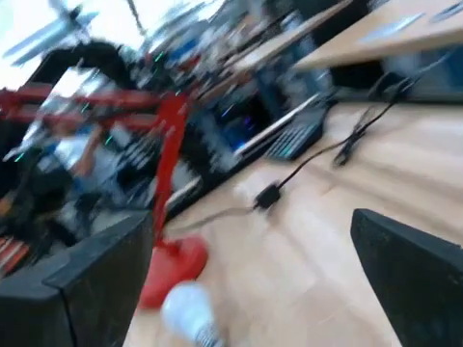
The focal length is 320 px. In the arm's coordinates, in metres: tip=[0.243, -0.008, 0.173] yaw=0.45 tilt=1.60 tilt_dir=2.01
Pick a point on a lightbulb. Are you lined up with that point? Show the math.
Lightbulb: pixel (198, 329)
Spot straight below the gripper: below the picture
Offset right in the picture ≈ -0.149 m
Offset up in the picture ≈ 0.160 m
Picture right, in the arm's axes = (cos(yaw), sin(yaw)) = (cos(0.45), sin(0.45)) = (0.900, 0.435)
Picture up, in the arm's axes = (-sin(yaw), cos(yaw)) = (-0.435, 0.900)
Move = offset right * picture right + offset up * picture up = -0.149 * (0.900, 0.435) + 0.160 * (-0.435, 0.900) = (-0.204, 0.079) m
New position = tip + move = (0.243, -0.008) + (-0.204, 0.079) = (0.039, 0.071) m
Length of the move = sqrt((-0.204)^2 + 0.079^2) = 0.219 m
Lined up (within 0.02 m)? 0.219 >= 0.02, so no
